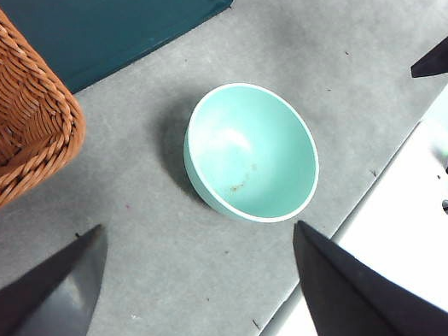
I need to move sideways to line up with the basket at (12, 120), and the move is 5.5 inches left.
Measured along the approach axis, the fingertips are short of the basket by 6.6 inches.
